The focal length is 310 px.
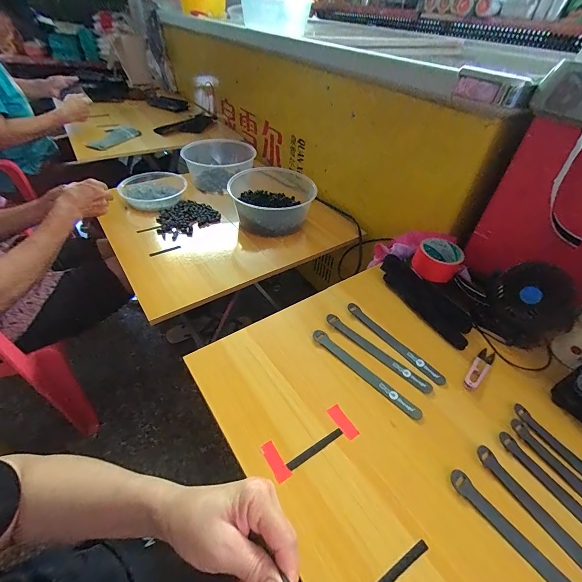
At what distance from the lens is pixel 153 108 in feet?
5.112

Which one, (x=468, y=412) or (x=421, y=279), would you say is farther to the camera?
(x=421, y=279)

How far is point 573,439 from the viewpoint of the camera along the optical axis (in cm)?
42.7

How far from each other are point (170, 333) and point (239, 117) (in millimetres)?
1003

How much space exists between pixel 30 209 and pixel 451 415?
39.82 inches

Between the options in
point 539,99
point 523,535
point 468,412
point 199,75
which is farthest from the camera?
point 199,75

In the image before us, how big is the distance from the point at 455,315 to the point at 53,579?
71.3 centimetres

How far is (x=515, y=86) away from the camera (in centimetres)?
50.7

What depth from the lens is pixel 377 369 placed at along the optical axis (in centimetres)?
49.3

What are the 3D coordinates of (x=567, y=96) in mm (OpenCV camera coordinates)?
(411, -289, 461)

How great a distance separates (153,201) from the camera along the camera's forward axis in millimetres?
894

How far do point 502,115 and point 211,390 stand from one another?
0.678m

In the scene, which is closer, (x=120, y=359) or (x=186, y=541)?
(x=186, y=541)

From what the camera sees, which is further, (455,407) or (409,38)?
(409,38)

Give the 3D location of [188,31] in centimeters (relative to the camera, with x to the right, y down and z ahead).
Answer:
(-42.2, -107.2, 128.0)

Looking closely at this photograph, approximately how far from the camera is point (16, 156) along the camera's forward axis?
3.590 feet

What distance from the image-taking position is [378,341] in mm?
534

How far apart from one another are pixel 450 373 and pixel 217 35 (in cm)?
141.1

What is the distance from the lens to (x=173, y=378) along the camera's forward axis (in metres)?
1.103

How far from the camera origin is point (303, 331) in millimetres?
528

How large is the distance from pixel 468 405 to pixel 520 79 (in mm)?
523

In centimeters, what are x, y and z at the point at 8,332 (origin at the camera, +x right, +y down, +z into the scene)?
(-61.8, 9.1, 67.9)

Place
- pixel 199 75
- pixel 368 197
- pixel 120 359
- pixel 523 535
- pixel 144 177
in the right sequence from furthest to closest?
pixel 199 75, pixel 120 359, pixel 144 177, pixel 368 197, pixel 523 535
